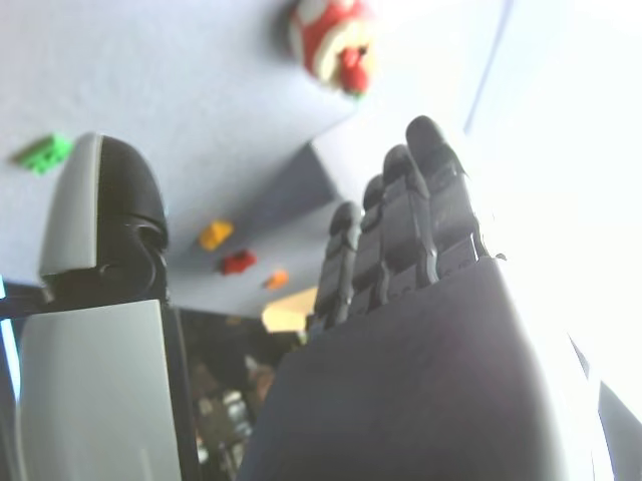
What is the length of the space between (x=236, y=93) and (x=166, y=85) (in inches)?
2.19

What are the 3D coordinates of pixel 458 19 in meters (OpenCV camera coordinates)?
(0.124, -0.253, 0.351)

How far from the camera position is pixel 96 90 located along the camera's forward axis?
222mm

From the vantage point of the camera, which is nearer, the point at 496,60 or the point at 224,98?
the point at 224,98

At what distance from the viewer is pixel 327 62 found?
238 millimetres

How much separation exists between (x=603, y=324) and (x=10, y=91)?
0.768 metres

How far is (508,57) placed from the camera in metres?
0.419

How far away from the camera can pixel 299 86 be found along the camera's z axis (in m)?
0.306

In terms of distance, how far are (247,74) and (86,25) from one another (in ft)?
0.357

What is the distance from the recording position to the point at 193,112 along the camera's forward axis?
0.275m

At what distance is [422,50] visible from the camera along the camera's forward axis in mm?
357

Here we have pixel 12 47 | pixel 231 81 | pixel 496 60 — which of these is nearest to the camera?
pixel 12 47

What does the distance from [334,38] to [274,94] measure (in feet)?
0.304

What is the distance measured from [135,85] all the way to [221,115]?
71 millimetres

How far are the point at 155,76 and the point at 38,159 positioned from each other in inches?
4.10

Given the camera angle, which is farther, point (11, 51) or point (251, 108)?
point (251, 108)

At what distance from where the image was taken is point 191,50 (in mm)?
230

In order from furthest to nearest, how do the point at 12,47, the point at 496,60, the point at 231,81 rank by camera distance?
the point at 496,60 > the point at 231,81 > the point at 12,47

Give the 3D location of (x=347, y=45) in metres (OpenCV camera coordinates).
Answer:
(0.003, -0.150, 0.235)

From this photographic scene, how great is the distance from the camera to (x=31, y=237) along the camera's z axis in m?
0.301

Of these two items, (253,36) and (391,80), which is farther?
(391,80)

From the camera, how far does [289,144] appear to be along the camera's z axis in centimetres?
36.9

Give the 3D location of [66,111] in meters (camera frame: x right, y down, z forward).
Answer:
(-0.192, -0.100, 0.224)
